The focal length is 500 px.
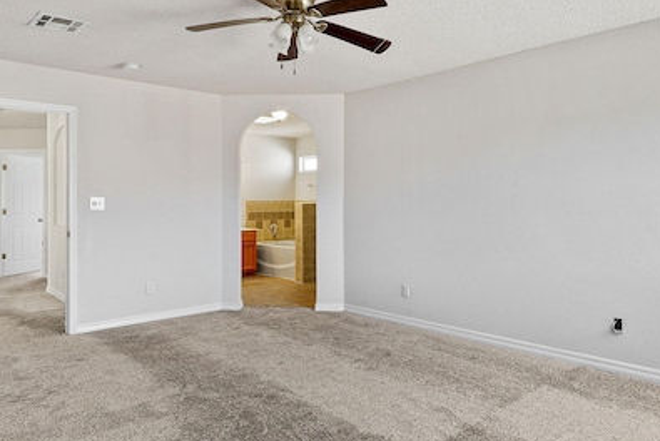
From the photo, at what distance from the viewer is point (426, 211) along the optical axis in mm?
4795

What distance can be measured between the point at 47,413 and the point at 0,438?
311mm

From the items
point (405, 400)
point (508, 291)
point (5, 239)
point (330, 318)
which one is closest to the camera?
point (405, 400)

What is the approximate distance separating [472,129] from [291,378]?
2.59 m

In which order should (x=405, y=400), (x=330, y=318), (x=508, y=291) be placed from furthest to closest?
1. (x=330, y=318)
2. (x=508, y=291)
3. (x=405, y=400)

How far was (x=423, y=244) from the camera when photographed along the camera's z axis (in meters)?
4.84

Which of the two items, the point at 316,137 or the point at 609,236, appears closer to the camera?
the point at 609,236

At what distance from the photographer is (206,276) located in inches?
222

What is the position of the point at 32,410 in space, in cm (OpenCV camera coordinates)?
(-172, 109, 302)

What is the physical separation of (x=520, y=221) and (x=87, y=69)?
407 cm

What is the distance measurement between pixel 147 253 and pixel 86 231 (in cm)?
63

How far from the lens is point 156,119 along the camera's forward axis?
5.22 metres

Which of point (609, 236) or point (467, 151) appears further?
point (467, 151)

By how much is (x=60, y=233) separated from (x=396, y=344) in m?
4.39

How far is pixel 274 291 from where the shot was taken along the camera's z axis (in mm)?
6814

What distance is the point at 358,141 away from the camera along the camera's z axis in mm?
5408

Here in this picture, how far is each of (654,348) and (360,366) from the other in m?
2.01

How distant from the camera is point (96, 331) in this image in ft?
15.9

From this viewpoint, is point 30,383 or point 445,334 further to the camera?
point 445,334

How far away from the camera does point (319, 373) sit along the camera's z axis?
3.57 metres

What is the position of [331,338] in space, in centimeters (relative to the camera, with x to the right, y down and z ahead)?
(2, 104, 448)

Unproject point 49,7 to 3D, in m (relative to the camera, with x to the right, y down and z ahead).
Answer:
(-1.75, -1.34, 3.11)

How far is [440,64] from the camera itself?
4333mm
